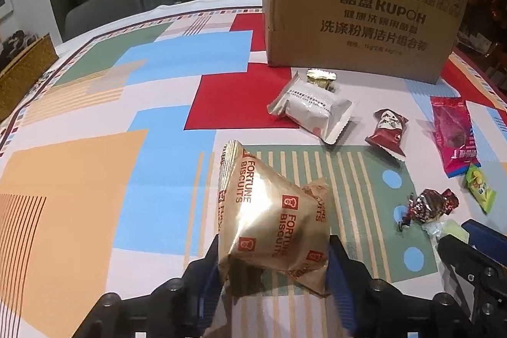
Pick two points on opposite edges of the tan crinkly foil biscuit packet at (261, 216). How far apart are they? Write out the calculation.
Actual size ≈ 5.0 cm
Opposite edges: (218, 213), (328, 221)
Size in the image = √((328 - 218)² + (221 - 213)²) = 110 px
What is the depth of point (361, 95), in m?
0.223
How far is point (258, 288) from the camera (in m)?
0.120
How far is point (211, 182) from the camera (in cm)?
15.7
